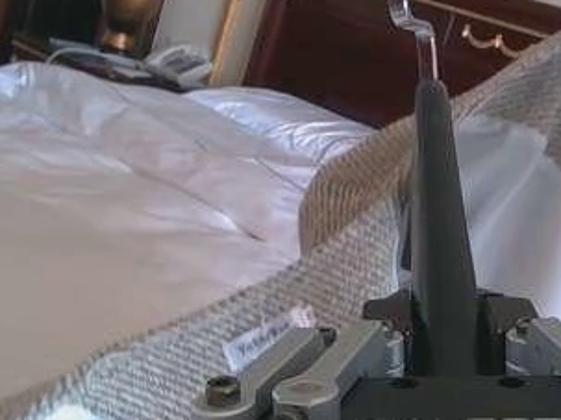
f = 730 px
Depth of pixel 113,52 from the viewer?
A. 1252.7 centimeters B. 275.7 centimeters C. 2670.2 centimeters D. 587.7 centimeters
B.
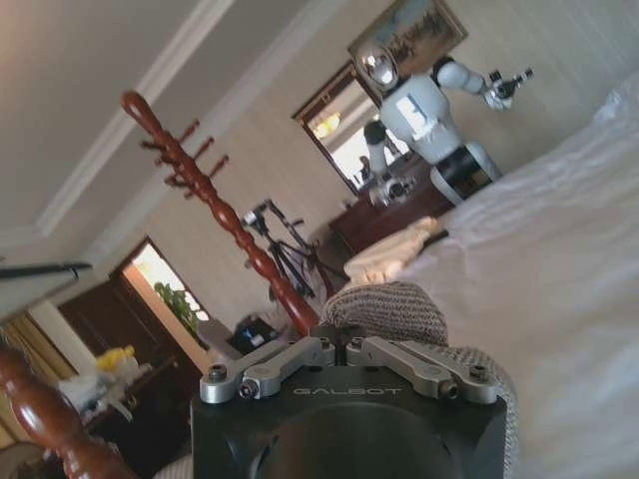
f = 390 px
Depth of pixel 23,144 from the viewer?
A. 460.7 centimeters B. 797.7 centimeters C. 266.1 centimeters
C.
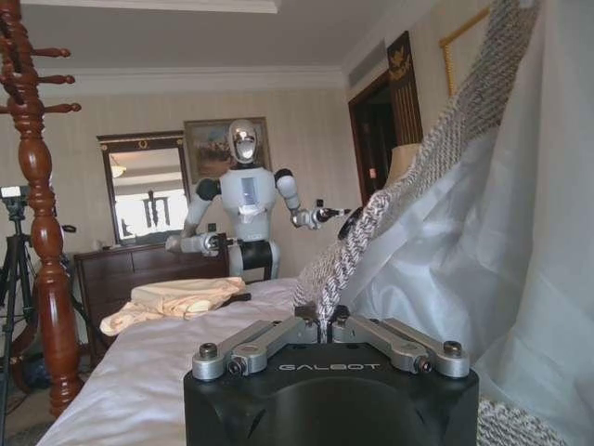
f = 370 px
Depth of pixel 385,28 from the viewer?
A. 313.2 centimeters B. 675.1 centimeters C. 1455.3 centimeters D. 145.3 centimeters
A.
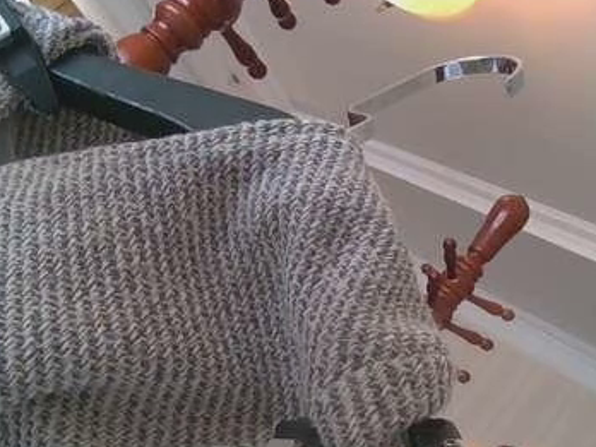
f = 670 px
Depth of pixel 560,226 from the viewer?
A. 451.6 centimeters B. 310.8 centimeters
B.
